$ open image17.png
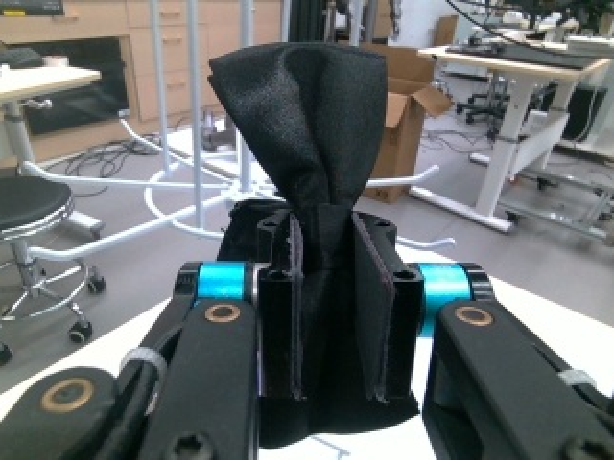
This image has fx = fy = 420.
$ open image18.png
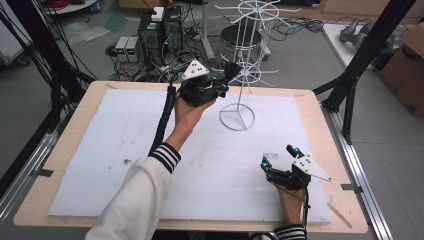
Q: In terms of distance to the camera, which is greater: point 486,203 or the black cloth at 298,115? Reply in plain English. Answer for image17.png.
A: It's point 486,203.
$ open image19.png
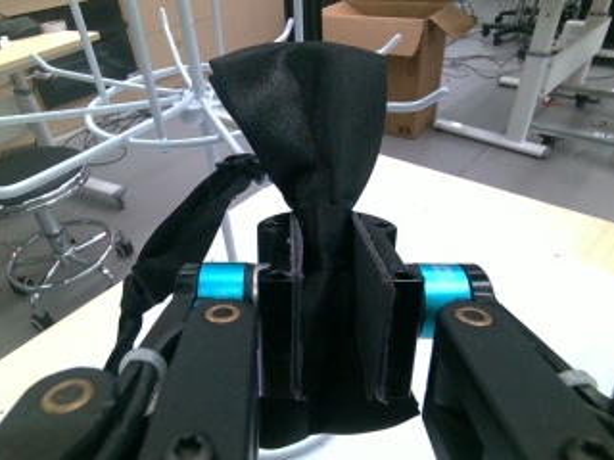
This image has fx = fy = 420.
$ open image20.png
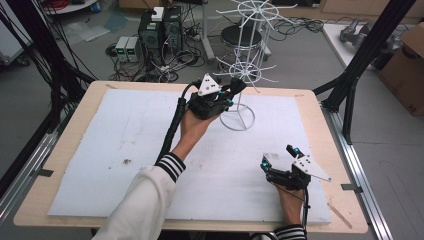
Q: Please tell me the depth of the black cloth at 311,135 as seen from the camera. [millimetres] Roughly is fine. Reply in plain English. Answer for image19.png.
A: The camera is 101 millimetres from the black cloth at 311,135.
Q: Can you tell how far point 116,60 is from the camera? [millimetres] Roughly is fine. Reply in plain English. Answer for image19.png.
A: Somewhere near 2349 millimetres.
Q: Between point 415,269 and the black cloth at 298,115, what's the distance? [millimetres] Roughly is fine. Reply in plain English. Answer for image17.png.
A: Roughly 45 millimetres in a straight line.
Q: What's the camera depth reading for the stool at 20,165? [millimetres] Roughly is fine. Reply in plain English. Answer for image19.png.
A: 1058 millimetres, roughly.
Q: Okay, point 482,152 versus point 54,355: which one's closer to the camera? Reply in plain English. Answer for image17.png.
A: Point 54,355 is nearer the lens.
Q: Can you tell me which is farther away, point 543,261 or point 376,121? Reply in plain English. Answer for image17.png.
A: It's point 543,261.
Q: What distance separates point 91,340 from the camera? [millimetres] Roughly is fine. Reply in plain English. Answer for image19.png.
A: About 356 millimetres from the camera.
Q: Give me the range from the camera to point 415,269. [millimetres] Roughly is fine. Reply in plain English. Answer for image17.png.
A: It's 85 millimetres away.
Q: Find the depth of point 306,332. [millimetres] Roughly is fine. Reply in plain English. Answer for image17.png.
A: It's roughly 90 millimetres from the lens.
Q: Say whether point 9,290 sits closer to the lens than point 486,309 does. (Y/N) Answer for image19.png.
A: N
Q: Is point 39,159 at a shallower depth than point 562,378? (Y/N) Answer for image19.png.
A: N
